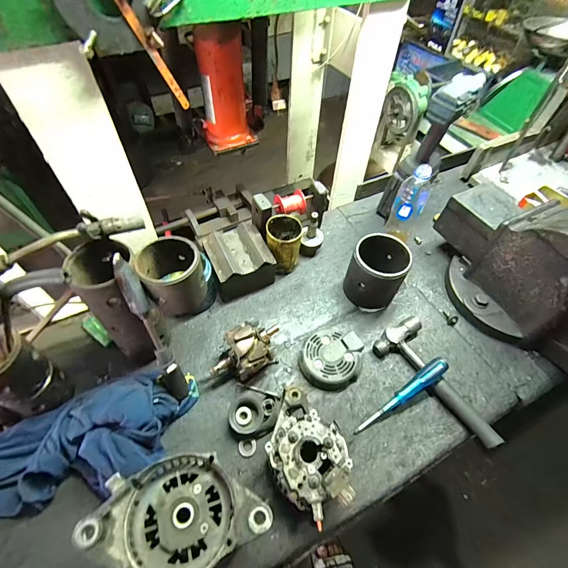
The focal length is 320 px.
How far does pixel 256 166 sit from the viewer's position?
8.075 feet

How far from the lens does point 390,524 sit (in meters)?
1.126

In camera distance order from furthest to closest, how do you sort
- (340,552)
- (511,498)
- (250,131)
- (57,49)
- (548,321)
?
(511,498), (340,552), (250,131), (548,321), (57,49)

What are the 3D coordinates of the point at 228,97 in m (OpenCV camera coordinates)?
(-0.129, -0.432, 0.749)

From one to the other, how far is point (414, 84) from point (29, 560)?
53.84 inches

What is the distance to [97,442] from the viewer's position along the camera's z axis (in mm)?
462

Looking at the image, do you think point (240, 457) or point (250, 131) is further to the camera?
point (250, 131)

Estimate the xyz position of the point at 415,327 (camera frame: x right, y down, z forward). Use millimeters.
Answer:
(257, 85, 631)

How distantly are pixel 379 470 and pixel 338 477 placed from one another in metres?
0.124

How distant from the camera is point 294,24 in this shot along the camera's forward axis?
882 mm

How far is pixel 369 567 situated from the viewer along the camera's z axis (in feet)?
3.495

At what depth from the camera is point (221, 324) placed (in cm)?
65.1

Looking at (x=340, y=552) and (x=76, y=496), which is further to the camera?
(x=340, y=552)

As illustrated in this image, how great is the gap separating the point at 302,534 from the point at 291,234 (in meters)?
0.530

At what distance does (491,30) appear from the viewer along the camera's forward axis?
4.734 feet

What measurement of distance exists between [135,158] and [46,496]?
7.740 feet

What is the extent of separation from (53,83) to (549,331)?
2.988 feet

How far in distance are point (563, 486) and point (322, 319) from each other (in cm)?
138.4

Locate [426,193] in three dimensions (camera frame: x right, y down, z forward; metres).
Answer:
(0.298, -0.190, 0.681)

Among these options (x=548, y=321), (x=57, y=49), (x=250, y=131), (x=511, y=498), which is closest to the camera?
(x=57, y=49)

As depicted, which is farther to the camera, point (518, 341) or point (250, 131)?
point (250, 131)

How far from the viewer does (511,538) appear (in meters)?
1.126

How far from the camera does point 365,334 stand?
0.657m
